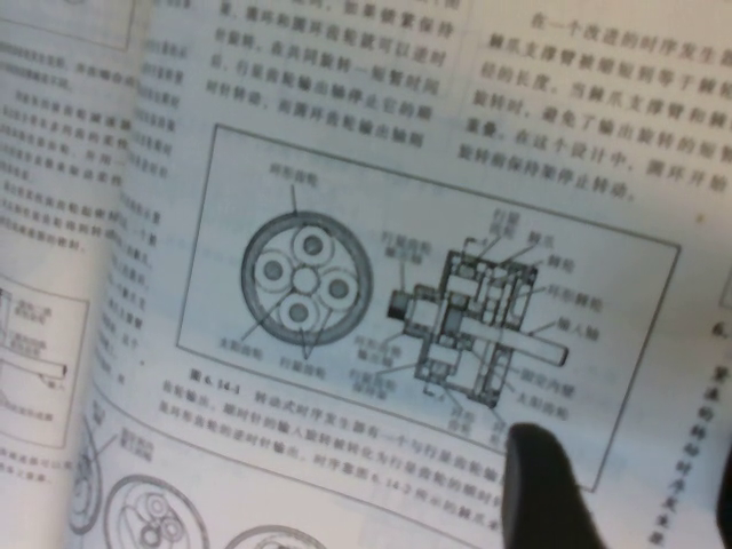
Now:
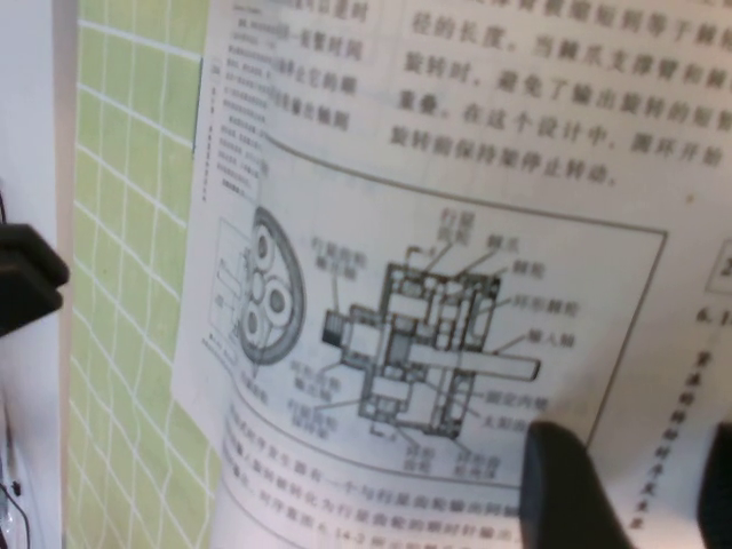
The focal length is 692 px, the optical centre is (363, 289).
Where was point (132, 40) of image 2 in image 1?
out of view
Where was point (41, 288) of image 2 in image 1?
out of view
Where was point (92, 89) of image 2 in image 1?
out of view
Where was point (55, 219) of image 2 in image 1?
out of view
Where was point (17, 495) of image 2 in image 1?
out of view
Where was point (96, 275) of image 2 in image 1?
out of view
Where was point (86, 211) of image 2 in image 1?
out of view
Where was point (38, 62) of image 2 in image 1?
out of view
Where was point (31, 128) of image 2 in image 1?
out of view
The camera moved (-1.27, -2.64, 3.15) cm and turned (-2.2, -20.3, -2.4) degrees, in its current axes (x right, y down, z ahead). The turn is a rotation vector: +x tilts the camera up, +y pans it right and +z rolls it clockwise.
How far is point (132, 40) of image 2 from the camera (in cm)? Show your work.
Same point in image 1: out of view, so can't triangulate
Depth ≈ 37.9 cm
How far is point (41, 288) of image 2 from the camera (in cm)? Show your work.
Same point in image 1: out of view, so can't triangulate
Depth ≈ 18.2 cm
